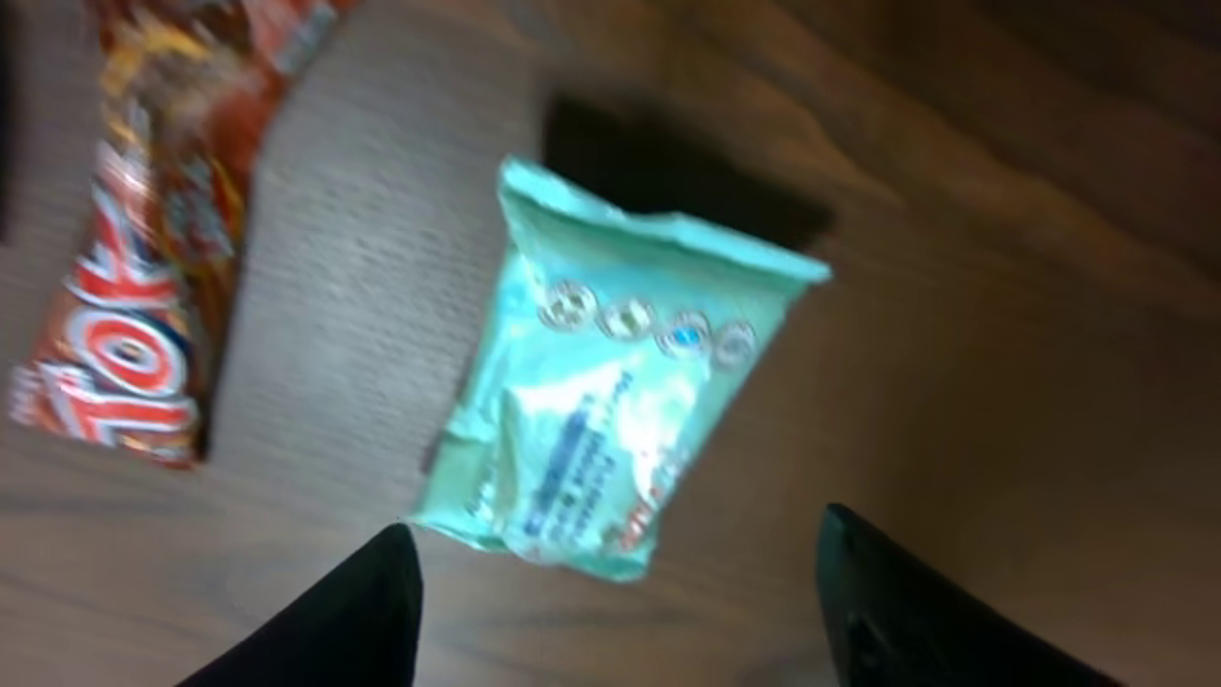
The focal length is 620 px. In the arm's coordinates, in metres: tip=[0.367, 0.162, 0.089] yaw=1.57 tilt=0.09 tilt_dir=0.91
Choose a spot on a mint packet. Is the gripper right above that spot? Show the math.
Mint packet: pixel (611, 390)
Where the gripper would land: (587, 352)
Error right in the image ≈ 0.006 m
Error up in the image ≈ -0.011 m
Image right, in the arm's axes = (cos(yaw), sin(yaw)) = (cos(1.57), sin(1.57)) = (0.001, 1.000)
Image up, in the arm's axes = (-sin(yaw), cos(yaw)) = (-1.000, 0.001)
Move = error right × image right + error up × image up = 0.006 × (0.001, 1.000) + (-0.011) × (-1.000, 0.001) = (0.011, 0.006) m
Target = tip + move = (0.367, 0.162) + (0.011, 0.006) = (0.378, 0.168) m
Distance to move = √(0.011² + 0.006²) = 0.013 m
Lined up (within 0.02 m)? 0.013 < 0.02, so yes
